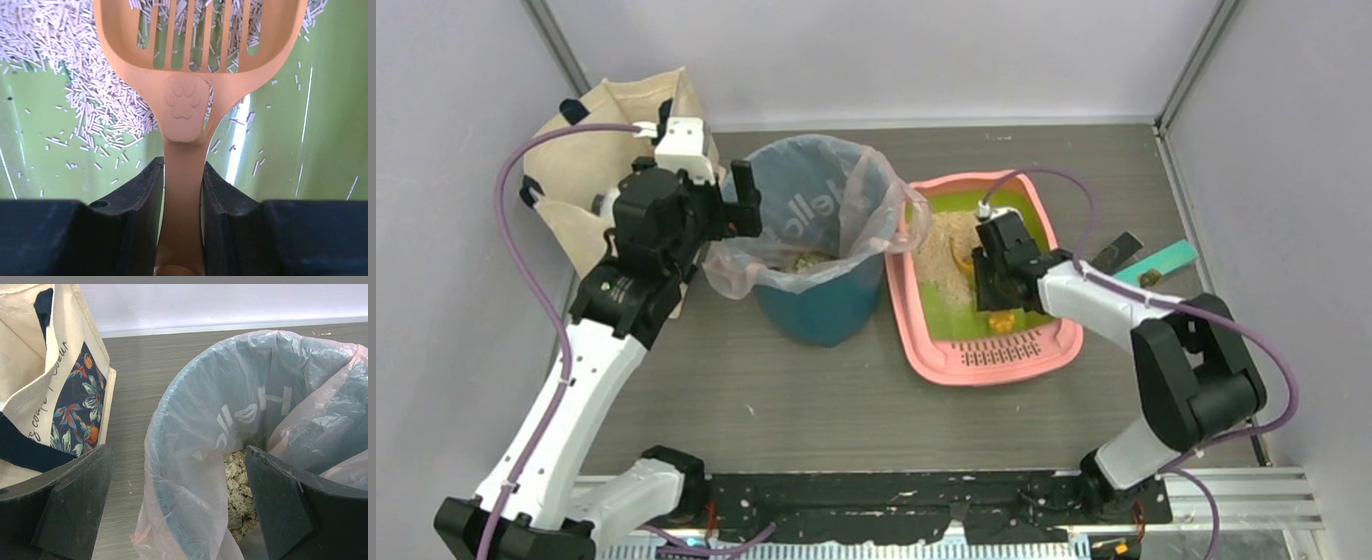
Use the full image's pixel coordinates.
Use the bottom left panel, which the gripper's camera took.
The distance between the lens and the point at (x=302, y=444) is 279 millimeters.
Taking the point at (x=25, y=408) as the reference, the point at (x=51, y=382) is farther away by 65 millimeters.
The depth of the point at (x=220, y=426) exceeds that of the point at (x=184, y=391) by 94 millimeters.
From the look of it, the point at (x=101, y=399) is 424 millimeters from the camera.
The point at (x=40, y=410) sits 290 millimeters from the camera.
